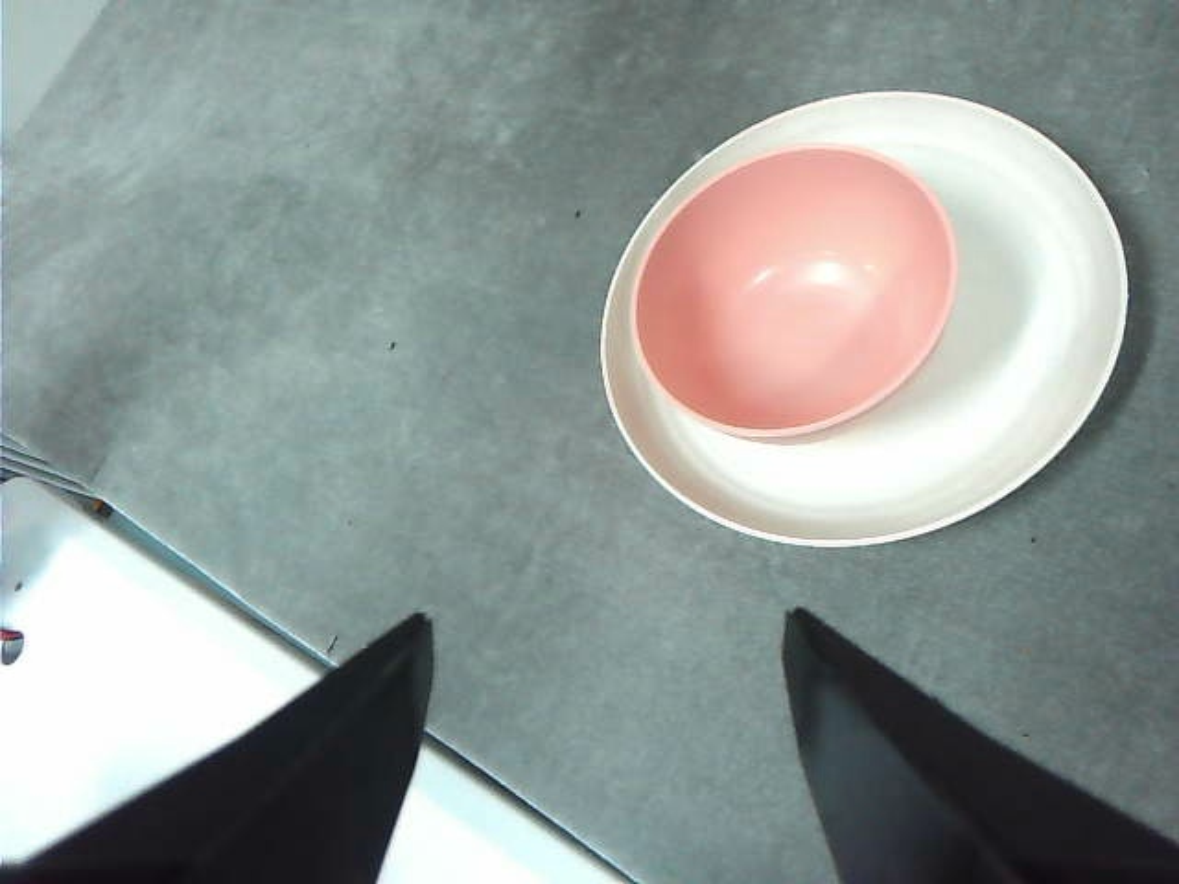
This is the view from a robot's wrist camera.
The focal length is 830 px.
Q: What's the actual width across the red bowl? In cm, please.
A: 11.8
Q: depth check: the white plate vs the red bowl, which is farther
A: red bowl
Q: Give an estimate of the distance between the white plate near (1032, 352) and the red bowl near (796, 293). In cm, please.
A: 10.0
